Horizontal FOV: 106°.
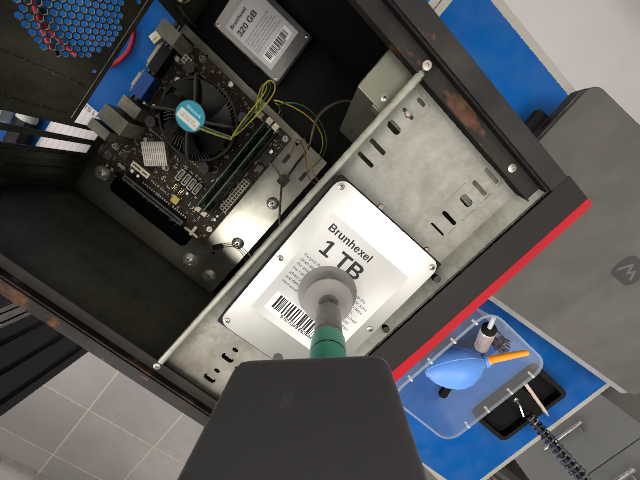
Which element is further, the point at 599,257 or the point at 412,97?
the point at 599,257

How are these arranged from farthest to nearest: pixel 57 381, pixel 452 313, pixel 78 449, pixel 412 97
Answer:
pixel 78 449, pixel 57 381, pixel 452 313, pixel 412 97

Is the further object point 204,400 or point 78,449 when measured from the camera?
point 78,449

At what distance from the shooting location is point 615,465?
0.785m

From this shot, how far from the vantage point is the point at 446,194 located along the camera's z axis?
192mm

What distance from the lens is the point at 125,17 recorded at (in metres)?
0.234

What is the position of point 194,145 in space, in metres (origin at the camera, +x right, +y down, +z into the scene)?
(-0.143, -0.108, 0.274)

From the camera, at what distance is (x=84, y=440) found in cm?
132.3

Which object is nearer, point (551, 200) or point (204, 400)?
point (551, 200)

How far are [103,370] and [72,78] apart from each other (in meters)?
1.546

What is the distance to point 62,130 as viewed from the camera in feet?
1.067

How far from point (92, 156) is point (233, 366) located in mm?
334

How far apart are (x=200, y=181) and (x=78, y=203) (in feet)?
0.527

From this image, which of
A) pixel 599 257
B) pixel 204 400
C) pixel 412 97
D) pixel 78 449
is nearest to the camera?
pixel 412 97

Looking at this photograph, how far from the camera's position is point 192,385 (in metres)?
0.223

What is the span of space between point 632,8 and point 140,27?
631 millimetres

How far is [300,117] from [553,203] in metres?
0.284

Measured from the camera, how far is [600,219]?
30.5 cm

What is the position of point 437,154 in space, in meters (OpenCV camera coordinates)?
(0.090, -0.066, 0.185)

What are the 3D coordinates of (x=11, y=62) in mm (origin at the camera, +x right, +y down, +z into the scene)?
(-247, -142, 192)

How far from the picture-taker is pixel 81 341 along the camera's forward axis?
204 millimetres

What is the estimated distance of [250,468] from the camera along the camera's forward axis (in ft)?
0.098

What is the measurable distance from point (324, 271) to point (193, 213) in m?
0.245
